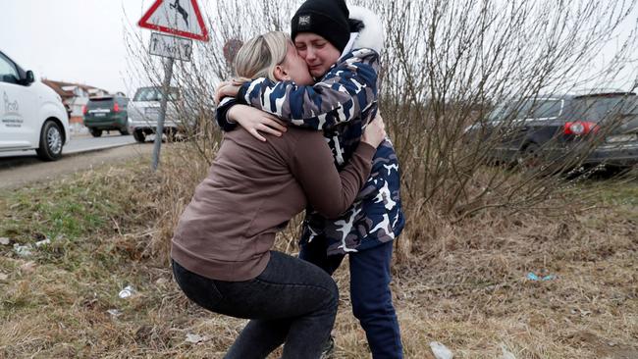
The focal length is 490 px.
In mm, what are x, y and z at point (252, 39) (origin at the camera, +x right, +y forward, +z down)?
(-214, 1579, -453)

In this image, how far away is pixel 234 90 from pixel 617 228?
465 cm

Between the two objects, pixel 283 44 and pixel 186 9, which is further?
pixel 186 9

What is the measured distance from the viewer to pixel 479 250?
14.1ft

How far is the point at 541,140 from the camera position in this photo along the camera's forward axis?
4.81 meters

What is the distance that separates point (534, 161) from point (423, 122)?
128 centimetres

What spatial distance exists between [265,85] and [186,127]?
3.30 m

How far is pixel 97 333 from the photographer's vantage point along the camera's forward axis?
2.72 m

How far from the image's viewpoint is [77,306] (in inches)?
121

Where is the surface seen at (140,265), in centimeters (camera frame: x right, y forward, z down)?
(-146, 399, 70)

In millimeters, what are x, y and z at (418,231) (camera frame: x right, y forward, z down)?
(898, 4398, 473)

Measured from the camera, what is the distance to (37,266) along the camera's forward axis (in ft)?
11.5

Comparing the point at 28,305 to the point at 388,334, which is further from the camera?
the point at 28,305

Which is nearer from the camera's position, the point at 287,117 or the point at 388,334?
the point at 287,117

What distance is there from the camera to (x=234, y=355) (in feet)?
5.90

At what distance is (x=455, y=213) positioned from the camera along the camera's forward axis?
4.90m

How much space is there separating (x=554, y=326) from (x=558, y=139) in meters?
2.46

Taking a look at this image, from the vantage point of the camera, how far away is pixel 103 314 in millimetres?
3033

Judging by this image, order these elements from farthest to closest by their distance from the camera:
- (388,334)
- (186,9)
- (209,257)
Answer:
(186,9)
(388,334)
(209,257)

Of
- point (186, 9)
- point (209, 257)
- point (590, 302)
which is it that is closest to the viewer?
point (209, 257)

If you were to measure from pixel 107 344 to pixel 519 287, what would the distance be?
2.68 m

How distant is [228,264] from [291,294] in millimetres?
242

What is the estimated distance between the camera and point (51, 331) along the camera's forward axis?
2.68m
